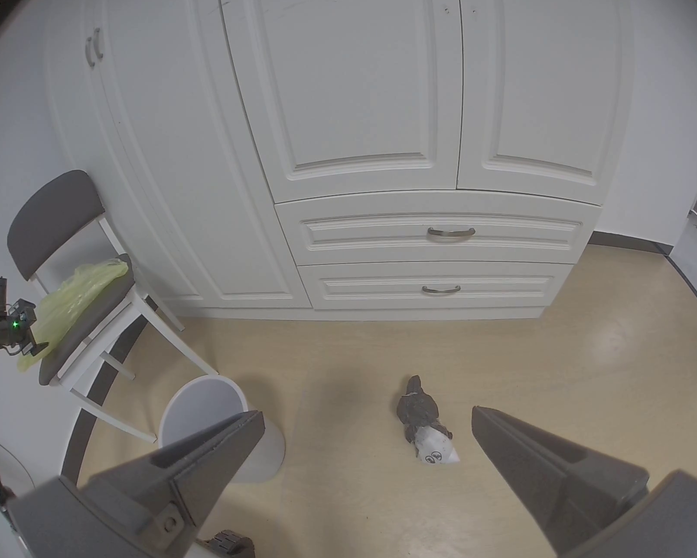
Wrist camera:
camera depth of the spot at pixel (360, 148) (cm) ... 39.9
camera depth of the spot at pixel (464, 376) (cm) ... 55.1
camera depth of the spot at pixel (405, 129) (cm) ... 36.3
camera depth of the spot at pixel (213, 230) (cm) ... 56.8
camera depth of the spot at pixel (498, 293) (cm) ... 58.3
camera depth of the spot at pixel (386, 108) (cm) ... 34.3
